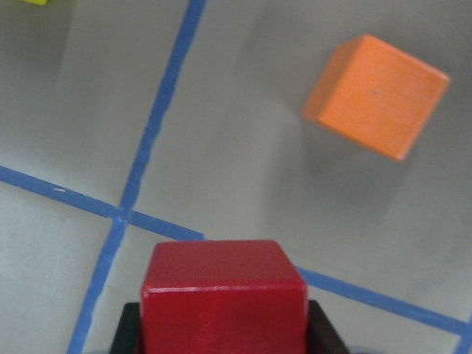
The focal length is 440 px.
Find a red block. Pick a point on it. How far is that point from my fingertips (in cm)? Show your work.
Where the fingertips would meet: at (220, 328), depth ≈ 16.0 cm
Red block: at (224, 303), depth ≈ 13.3 cm
Forward = object depth - fingertip depth = 13.3 - 16.0 = -2.7 cm
Right of the fingertips ≈ -0.1 cm
Down from the fingertips ≈ -1.7 cm
Straight-line distance = √(forward² + right² + down²) = √((-2.7)² + (-0.1)² + (-1.7)²) = 3.2 cm
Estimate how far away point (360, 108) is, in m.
0.22
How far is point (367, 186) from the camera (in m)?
0.28
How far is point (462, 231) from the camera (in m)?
0.28
